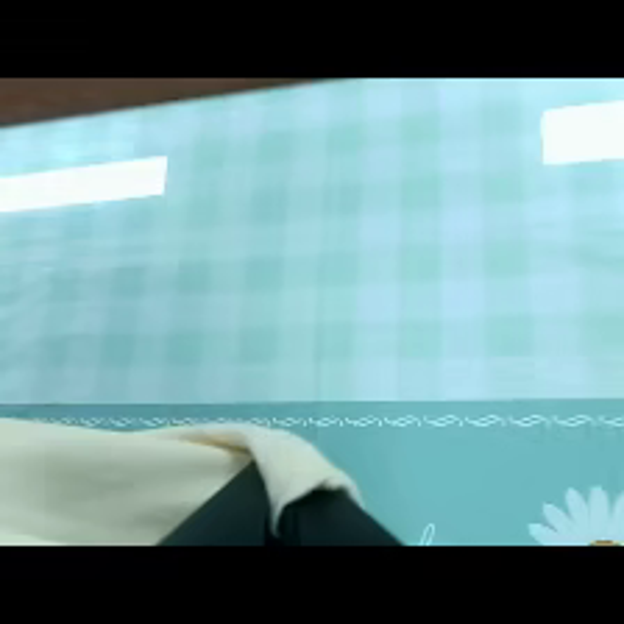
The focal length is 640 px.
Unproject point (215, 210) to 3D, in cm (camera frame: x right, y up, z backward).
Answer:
(-6.1, 15.0, -70.3)

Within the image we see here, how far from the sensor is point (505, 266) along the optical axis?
59.0 centimetres

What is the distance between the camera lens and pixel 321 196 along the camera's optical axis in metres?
0.67

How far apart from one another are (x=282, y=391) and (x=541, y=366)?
0.764ft

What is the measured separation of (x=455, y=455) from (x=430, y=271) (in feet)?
0.58

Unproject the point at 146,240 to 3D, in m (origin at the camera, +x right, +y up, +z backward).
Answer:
(-0.140, 0.119, -0.716)

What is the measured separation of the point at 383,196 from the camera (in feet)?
2.14

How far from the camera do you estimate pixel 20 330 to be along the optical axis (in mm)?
728

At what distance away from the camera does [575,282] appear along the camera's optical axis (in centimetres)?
56.9

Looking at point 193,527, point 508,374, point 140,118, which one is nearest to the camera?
point 193,527

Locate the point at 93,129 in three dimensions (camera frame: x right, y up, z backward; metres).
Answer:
(-0.220, 0.270, -0.793)

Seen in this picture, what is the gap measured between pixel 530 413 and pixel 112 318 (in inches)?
16.98

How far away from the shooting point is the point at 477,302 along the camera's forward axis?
23.11 inches

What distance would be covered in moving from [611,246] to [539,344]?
4.36 inches

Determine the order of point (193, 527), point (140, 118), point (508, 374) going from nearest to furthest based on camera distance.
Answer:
point (193, 527) < point (508, 374) < point (140, 118)

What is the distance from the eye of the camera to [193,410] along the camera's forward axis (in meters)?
0.64

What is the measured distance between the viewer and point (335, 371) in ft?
1.99

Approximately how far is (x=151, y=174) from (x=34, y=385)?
276 mm

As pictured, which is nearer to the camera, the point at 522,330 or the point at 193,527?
the point at 193,527

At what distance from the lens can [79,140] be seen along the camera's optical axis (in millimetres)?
794

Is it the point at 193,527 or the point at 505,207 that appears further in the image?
the point at 505,207

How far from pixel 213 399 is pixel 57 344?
7.97 inches
